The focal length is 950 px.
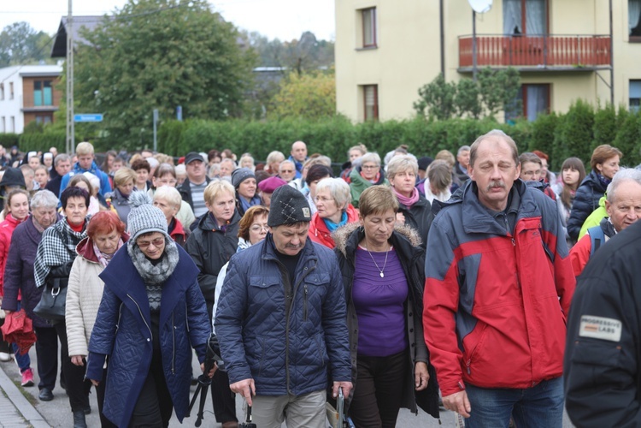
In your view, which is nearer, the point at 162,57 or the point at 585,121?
the point at 585,121

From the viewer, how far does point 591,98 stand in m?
35.2

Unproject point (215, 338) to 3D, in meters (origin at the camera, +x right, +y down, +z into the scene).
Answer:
(-0.64, 0.76, 5.80)

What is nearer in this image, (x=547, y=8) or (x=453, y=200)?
(x=453, y=200)

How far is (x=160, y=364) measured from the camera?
609cm

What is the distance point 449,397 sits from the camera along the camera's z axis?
14.8 feet

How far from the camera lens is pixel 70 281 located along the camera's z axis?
6961 millimetres

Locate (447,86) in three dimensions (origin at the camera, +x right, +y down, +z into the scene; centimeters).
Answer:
(361, -361, 2714)

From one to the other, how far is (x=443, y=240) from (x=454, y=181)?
868 cm

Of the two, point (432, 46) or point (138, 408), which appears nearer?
point (138, 408)

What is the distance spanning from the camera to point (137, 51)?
47.4m

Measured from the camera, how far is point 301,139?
29188 millimetres

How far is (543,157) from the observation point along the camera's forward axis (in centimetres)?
1392

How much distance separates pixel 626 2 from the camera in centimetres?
3447

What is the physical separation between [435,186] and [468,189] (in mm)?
5085

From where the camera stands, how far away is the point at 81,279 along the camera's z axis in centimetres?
696

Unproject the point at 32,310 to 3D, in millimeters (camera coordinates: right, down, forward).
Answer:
(-2604, 871, 8641)

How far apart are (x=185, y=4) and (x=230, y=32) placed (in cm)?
265

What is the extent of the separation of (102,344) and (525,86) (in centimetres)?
3076

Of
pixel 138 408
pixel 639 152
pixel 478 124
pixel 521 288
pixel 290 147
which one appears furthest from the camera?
pixel 290 147

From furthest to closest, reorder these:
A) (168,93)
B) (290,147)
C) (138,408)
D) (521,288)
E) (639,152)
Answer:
(168,93)
(290,147)
(639,152)
(138,408)
(521,288)

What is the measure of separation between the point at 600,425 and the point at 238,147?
31.0 meters

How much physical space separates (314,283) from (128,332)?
1.40 metres
